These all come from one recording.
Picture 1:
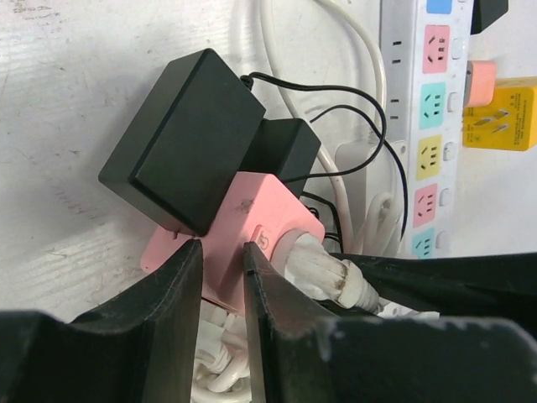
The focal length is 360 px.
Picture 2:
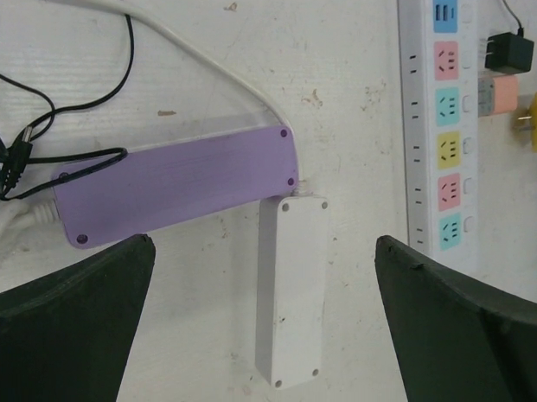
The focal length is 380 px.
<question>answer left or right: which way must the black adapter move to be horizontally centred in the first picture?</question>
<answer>right</answer>
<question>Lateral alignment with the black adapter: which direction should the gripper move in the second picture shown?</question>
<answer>right</answer>
